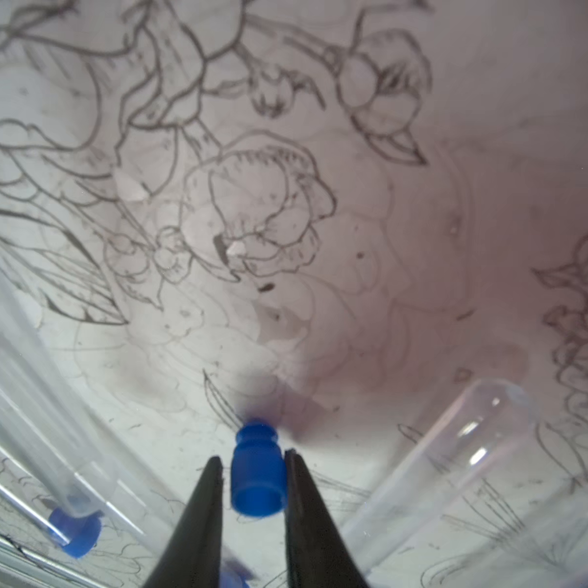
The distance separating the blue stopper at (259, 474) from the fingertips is 9 mm.
